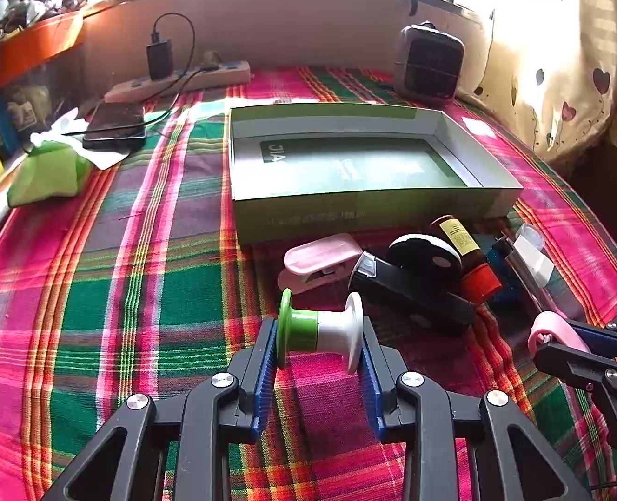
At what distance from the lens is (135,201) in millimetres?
203

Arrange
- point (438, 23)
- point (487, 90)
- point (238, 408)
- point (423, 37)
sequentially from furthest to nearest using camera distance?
point (487, 90) → point (438, 23) → point (423, 37) → point (238, 408)

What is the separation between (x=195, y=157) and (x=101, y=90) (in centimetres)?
48.2

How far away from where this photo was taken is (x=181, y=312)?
0.147m

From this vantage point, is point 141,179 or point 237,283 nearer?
point 237,283

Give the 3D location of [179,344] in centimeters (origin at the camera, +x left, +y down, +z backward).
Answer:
(6.8, 4.9, -13.4)

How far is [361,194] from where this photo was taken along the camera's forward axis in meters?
0.167

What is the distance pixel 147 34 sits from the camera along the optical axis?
1.255 ft

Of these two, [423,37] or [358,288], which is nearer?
[358,288]

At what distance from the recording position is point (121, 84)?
0.374 m

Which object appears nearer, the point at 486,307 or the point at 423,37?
the point at 486,307

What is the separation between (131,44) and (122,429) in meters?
0.657

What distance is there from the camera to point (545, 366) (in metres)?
0.104

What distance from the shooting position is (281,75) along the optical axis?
1.484 feet

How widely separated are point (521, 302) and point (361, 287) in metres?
0.129

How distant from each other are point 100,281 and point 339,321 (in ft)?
0.512

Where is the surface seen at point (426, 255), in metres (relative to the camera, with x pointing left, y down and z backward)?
(-0.059, 0.003, -0.135)

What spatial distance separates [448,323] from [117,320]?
18.2 cm

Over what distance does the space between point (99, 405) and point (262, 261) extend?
0.130 metres

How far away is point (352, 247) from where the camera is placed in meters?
0.158

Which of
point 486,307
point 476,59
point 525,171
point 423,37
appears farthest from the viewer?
point 476,59

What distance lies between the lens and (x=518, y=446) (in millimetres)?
46

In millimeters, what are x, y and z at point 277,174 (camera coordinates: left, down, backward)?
(25, -63, -230)
